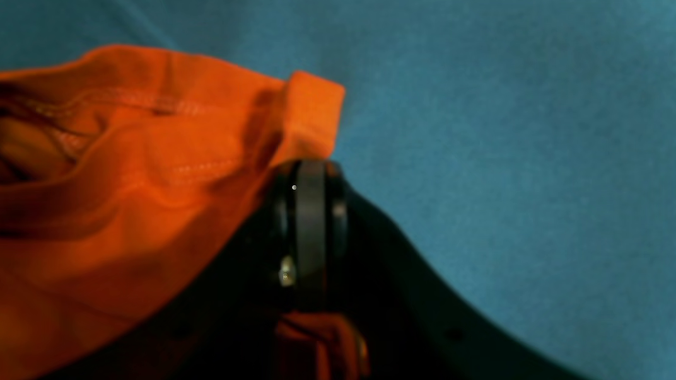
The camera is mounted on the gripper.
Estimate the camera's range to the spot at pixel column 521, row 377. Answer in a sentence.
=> From the look of it, the spot at pixel column 521, row 377 is 5.0 cm from the camera.
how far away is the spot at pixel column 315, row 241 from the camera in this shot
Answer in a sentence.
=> The photo places the spot at pixel column 315, row 241 at a depth of 9.1 cm.
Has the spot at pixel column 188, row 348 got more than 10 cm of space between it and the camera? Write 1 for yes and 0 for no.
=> 0
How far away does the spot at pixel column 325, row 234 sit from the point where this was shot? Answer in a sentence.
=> The z-distance from the camera to the spot at pixel column 325, row 234 is 9.1 cm.
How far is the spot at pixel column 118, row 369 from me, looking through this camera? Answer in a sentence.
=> In this image, the depth of the spot at pixel column 118, row 369 is roughly 4.7 cm.
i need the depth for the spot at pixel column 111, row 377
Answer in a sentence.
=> The z-distance from the camera to the spot at pixel column 111, row 377 is 4.6 cm.
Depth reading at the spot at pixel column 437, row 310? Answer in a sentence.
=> The distance from the camera to the spot at pixel column 437, row 310 is 6.2 cm.
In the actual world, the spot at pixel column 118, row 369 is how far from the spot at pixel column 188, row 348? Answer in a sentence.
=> The estimated distance from the spot at pixel column 188, row 348 to the spot at pixel column 118, row 369 is 1.0 cm.
